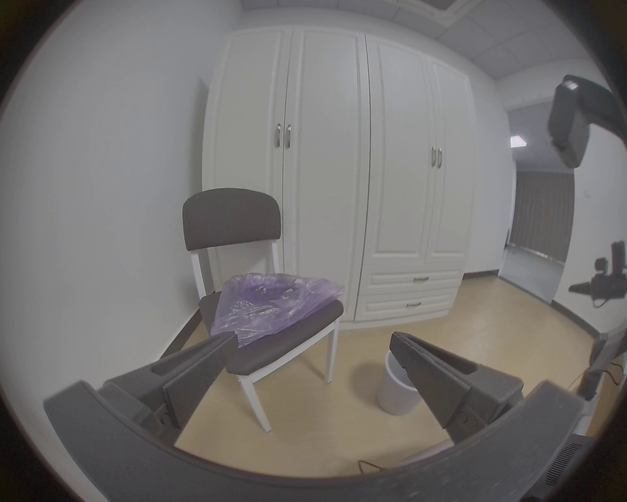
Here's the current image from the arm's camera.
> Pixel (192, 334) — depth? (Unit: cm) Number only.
84
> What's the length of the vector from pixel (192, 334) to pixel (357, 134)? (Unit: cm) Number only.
143
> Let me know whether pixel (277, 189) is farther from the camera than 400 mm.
yes
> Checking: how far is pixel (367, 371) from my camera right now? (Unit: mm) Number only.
693
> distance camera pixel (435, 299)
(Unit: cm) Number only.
97
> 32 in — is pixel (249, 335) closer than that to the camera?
yes
